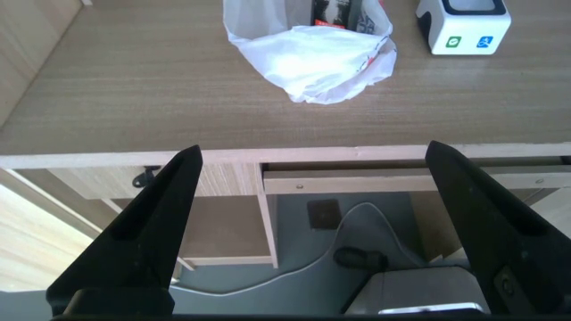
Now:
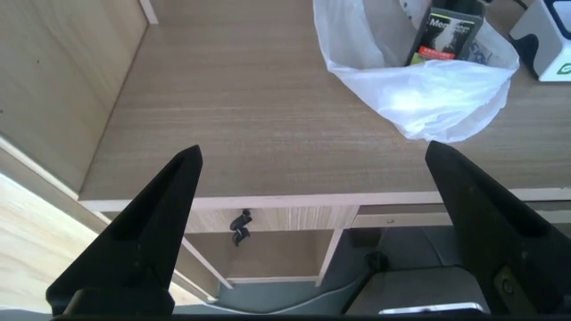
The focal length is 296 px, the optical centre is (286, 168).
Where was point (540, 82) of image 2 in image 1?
[433, 55]
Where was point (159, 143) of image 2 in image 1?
[70, 108]
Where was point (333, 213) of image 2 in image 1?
[238, 176]
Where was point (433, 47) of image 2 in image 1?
[325, 20]
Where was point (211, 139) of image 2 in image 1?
[119, 105]
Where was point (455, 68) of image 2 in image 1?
[321, 32]
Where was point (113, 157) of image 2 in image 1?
[26, 120]
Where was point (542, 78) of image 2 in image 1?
[434, 51]
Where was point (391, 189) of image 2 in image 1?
[270, 145]
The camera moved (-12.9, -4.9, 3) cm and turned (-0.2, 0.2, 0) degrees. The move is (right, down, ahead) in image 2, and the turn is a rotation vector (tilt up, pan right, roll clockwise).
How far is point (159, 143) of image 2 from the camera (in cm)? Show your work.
Match in image 1: (70, 108)
Lens distortion: small
Corrected for the turn = (70, 108) rotated by (0.2, -0.2, 0) degrees = (68, 107)
Parallax in x = 68 - 159 = -91 px
Pixels from centre = 68 - 286 = -218 px
Depth = (focal length * move right - pixels from centre * move ahead) / parallax = (296 * (-12.9) - (-218) * 3) / (-91) = (-3818.4 - (-654)) / (-91) = -3164.4 / (-91) = 34.8 cm
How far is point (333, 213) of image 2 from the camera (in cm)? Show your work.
Match in image 1: (238, 176)
Lens distortion: small
Corrected for the turn = (238, 176) rotated by (0.2, -0.2, 0) degrees = (237, 175)
Parallax in x = 237 - 333 = -96 px
Pixels from centre = 237 - 286 = -49 px
Depth = (focal length * move right - pixels from centre * move ahead) / parallax = (296 * (-12.9) - (-49) * 3) / (-96) = (-3818.4 - (-147)) / (-96) = -3671.4 / (-96) = 38.2 cm
